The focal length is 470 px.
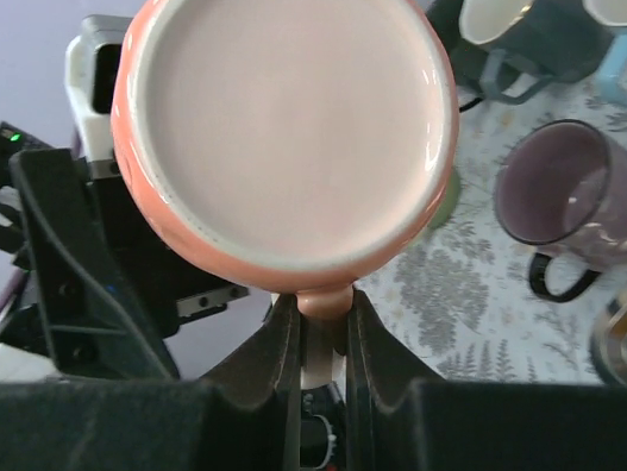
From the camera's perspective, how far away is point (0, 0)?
0.543m

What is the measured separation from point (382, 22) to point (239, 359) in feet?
0.263

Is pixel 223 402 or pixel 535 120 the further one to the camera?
pixel 535 120

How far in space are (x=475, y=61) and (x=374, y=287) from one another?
0.298m

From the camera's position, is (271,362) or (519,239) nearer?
(271,362)

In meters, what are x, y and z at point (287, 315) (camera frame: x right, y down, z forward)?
(-0.006, 0.019, 0.113)

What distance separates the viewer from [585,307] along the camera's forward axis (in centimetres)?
35.4

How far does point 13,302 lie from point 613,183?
40.9cm

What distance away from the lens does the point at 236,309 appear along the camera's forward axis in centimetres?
85.9

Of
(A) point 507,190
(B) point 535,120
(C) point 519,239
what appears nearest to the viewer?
(C) point 519,239

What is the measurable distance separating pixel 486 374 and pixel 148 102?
40.8 centimetres

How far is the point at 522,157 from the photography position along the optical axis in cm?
34.4

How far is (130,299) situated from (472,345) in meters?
0.352

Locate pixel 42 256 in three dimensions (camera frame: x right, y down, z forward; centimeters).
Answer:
(-11.5, 0.9, 20.2)

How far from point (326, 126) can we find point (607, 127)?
36.8 cm

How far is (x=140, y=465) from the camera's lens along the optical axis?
0.101 ft

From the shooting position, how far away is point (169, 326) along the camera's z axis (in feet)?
0.796

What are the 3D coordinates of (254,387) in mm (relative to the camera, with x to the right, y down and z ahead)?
(-9, 24, 74)

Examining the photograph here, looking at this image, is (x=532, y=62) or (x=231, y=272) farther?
(x=532, y=62)

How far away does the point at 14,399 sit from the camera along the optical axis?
3.4 cm

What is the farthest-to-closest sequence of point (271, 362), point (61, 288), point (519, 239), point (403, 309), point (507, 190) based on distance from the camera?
1. point (403, 309)
2. point (507, 190)
3. point (519, 239)
4. point (61, 288)
5. point (271, 362)

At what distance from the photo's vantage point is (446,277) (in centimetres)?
49.6

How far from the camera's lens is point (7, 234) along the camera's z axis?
28.5cm
